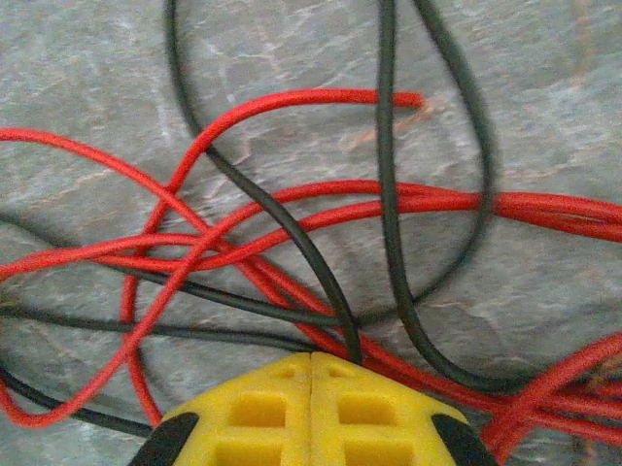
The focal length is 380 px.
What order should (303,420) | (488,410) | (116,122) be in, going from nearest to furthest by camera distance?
(303,420), (488,410), (116,122)

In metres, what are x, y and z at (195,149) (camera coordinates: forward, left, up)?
(0.096, 0.030, 0.020)

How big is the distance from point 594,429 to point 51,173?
15.5cm

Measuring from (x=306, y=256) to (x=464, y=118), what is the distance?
1.87 inches

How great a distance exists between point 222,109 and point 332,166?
0.035 m

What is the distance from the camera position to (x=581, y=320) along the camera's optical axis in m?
0.081

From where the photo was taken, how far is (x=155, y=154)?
10.7 centimetres

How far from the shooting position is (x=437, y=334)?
0.289 feet

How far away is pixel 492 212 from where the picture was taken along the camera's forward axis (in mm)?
83

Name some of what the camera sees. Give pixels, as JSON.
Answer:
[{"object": "black cable", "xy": [389, 195]}]

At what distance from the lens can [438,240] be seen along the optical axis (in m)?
0.088

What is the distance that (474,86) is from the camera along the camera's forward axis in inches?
3.36

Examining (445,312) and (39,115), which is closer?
(445,312)

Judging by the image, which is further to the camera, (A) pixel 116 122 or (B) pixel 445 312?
(A) pixel 116 122

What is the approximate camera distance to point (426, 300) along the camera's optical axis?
3.49 inches

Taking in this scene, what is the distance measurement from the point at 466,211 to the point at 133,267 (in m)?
0.087

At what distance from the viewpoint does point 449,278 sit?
3.41 inches

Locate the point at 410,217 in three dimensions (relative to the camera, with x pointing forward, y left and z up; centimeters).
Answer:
(8.9, -2.3, 0.3)
